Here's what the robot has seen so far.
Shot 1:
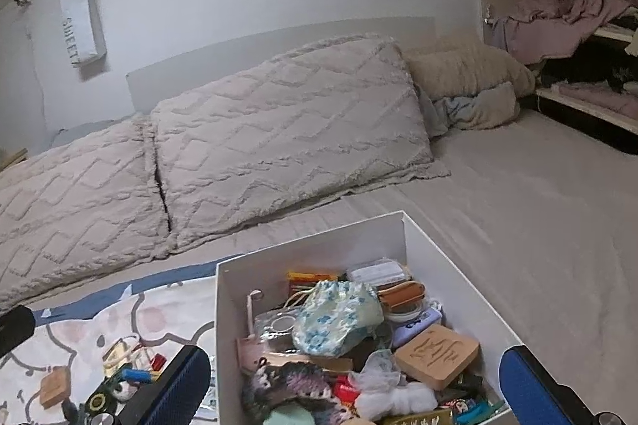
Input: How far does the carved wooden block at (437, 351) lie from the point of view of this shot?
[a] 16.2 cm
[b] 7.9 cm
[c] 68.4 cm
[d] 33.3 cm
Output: [d]
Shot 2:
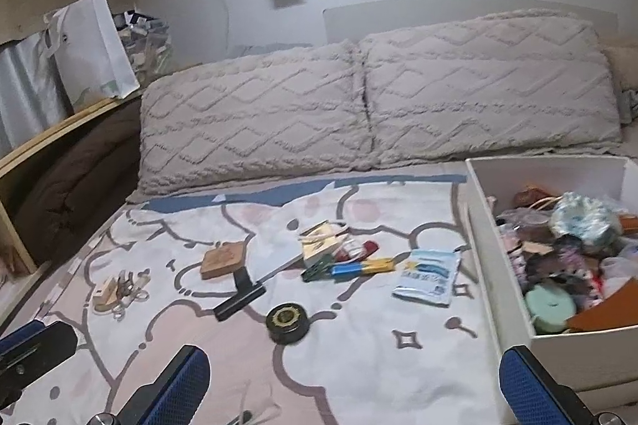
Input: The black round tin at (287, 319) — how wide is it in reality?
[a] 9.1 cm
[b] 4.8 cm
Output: [b]
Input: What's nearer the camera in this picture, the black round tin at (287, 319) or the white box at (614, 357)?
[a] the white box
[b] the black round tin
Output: [a]
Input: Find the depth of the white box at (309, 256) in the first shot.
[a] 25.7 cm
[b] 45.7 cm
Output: [b]
